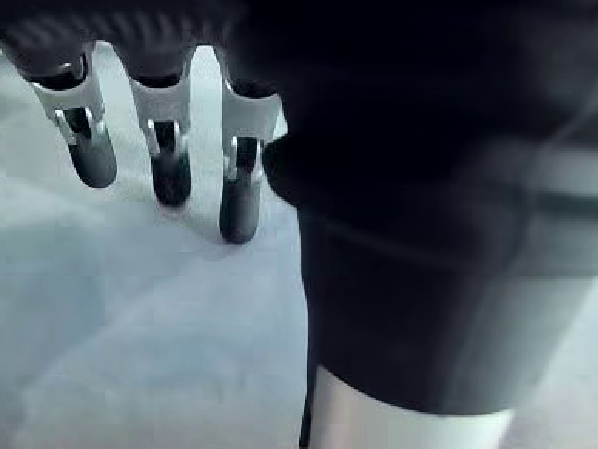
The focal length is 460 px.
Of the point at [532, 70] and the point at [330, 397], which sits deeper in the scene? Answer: The point at [330, 397].
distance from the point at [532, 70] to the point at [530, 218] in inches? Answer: ~0.6 inches.
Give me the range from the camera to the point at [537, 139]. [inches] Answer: ~1.9 inches.
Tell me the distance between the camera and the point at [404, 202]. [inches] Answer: ~1.9 inches.
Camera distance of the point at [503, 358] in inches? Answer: ~2.3 inches.
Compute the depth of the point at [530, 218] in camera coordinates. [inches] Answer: ~1.9 inches.
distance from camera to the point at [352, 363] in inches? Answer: ~2.4 inches.
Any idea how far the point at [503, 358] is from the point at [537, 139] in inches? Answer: ~1.0 inches.
